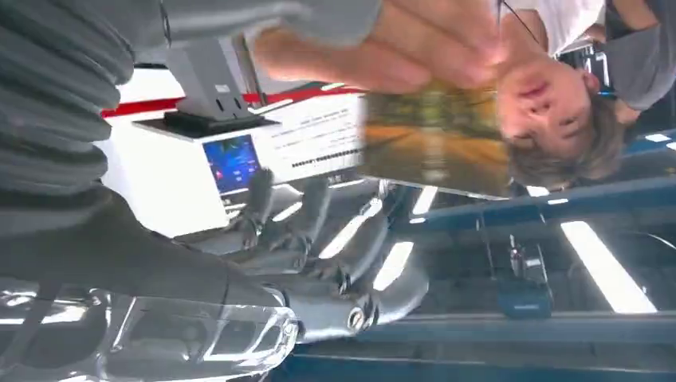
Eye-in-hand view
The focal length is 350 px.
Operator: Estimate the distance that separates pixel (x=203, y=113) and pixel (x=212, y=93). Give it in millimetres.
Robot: roughly 108mm
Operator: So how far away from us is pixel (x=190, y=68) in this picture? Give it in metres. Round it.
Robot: About 1.52m from the camera.
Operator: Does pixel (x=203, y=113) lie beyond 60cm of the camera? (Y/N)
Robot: Y
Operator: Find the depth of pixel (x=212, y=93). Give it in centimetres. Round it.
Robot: I'd say 157cm.
